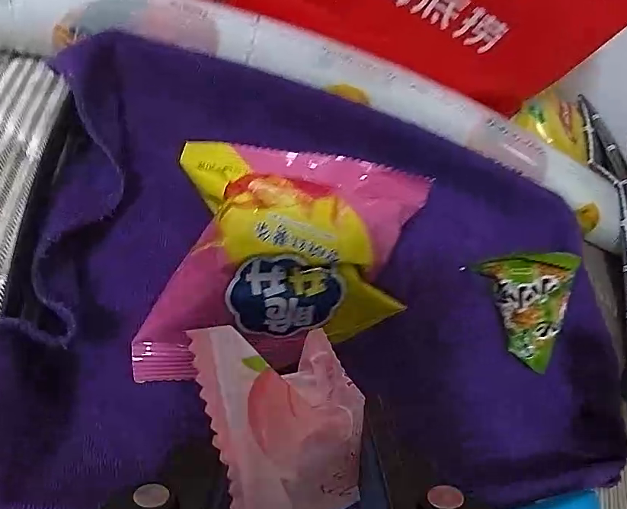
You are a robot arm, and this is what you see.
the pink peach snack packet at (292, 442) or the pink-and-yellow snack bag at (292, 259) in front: pink peach snack packet
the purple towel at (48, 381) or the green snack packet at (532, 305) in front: purple towel
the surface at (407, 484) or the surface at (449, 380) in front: surface at (407, 484)
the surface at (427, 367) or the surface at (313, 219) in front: surface at (313, 219)
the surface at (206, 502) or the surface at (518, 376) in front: surface at (206, 502)
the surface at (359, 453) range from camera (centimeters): 11.0
